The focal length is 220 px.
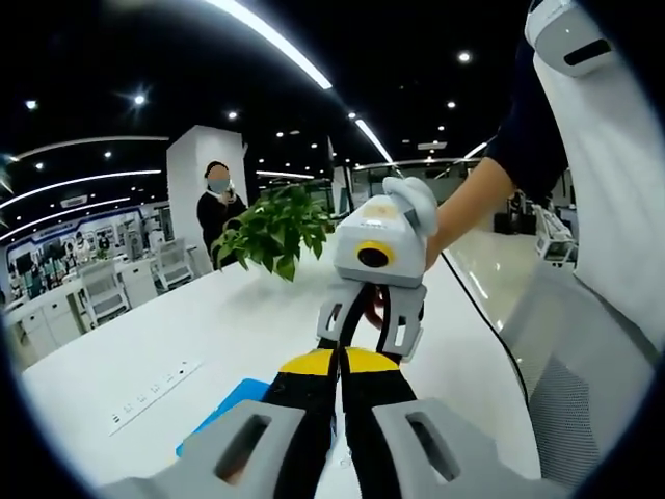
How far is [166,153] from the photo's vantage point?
3029 millimetres

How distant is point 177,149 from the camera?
2.64 m

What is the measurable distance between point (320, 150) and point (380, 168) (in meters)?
1.67

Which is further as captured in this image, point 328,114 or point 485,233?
point 485,233

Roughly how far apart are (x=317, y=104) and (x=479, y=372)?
4.11 metres

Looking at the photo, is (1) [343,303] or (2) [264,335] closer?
(1) [343,303]

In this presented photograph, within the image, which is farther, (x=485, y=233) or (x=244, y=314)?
(x=485, y=233)

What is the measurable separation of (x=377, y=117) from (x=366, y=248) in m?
4.89

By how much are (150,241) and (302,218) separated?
11.127 ft

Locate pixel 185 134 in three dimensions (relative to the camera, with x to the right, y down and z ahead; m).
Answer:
(-2.429, -1.848, 2.525)

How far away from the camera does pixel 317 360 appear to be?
9.6cm

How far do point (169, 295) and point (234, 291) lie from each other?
338mm

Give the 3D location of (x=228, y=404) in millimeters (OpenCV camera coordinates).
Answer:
(-142, 202, 207)

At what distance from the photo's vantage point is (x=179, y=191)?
2.77 metres

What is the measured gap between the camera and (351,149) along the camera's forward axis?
206.92 inches

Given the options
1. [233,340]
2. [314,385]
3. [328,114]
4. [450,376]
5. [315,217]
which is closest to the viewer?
[314,385]

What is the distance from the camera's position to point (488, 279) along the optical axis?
8.173 feet

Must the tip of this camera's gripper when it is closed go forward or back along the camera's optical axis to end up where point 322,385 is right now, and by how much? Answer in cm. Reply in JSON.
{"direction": "back", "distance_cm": 4.2}

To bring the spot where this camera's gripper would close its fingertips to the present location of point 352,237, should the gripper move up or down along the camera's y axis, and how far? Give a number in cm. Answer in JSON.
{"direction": "up", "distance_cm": 6.7}

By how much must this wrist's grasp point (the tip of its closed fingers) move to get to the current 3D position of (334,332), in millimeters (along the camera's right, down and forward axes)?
(-6, 10, 60)

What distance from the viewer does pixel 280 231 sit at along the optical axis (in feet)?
1.88

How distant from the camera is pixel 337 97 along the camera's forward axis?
121.87 inches

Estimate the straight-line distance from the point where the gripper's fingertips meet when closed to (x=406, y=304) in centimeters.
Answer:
8.1

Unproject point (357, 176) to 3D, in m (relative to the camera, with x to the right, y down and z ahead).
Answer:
(0.547, -1.962, 5.584)

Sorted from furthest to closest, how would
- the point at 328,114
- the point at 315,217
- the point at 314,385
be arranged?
the point at 328,114, the point at 315,217, the point at 314,385

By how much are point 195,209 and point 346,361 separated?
3381 mm

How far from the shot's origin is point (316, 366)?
9.0 cm
